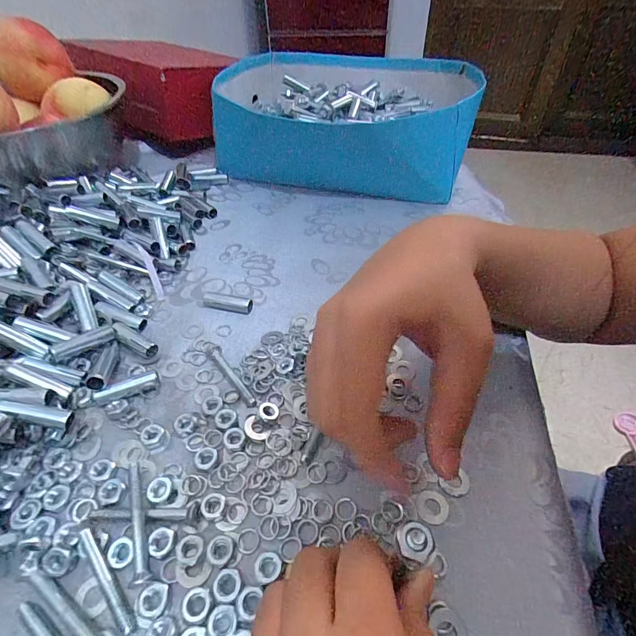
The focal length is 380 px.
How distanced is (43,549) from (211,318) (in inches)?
6.60

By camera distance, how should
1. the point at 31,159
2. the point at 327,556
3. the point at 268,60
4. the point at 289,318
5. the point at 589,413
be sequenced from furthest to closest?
the point at 589,413 → the point at 268,60 → the point at 31,159 → the point at 289,318 → the point at 327,556

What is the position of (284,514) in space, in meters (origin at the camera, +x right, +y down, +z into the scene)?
(-0.017, 0.101, 0.195)

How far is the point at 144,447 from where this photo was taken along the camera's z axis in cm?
22.4

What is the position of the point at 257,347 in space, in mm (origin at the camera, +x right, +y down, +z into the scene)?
(-44, 21, 275)

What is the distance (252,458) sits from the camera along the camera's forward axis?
217 mm

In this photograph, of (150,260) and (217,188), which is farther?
(217,188)

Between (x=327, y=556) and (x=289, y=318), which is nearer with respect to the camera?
(x=327, y=556)

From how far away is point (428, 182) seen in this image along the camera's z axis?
410 millimetres

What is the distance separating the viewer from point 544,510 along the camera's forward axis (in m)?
0.197

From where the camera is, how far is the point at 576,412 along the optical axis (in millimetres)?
1076

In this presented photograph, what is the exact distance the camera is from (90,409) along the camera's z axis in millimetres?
242

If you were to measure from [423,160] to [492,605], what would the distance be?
0.371m

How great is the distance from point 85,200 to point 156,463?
0.271m

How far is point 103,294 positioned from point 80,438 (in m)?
0.117

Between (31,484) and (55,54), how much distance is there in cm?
48.4

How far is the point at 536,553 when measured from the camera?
18.4 cm

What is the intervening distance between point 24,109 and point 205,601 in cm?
54.8

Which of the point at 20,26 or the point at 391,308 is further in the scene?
the point at 20,26

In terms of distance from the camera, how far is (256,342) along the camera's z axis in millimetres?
278

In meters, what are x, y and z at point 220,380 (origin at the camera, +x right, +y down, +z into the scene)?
(-0.066, 0.042, 0.257)

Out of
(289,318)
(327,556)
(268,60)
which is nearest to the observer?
(327,556)

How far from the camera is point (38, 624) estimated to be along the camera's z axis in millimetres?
164
